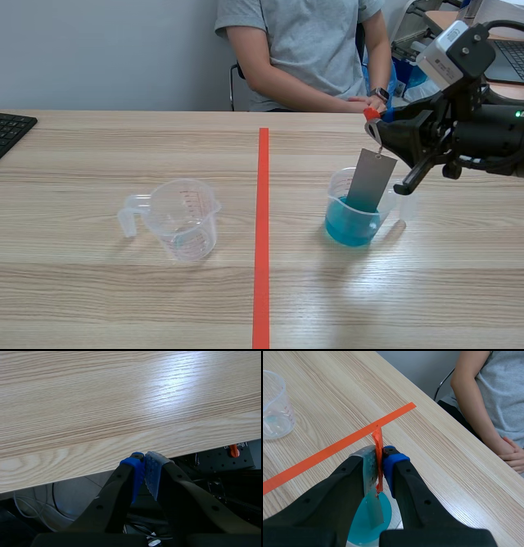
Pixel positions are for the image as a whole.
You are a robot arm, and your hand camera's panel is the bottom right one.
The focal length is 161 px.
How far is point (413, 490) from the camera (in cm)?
7.3
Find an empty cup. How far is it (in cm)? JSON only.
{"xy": [275, 407], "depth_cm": 23.3}
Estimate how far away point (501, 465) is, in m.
0.383
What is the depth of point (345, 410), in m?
0.362
